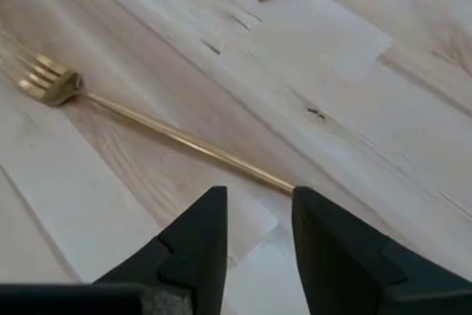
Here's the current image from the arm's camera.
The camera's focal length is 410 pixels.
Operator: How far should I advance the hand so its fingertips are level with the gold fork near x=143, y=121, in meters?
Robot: Roughly 0.121 m.
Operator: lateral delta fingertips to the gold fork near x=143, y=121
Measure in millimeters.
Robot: Left: 56 mm.
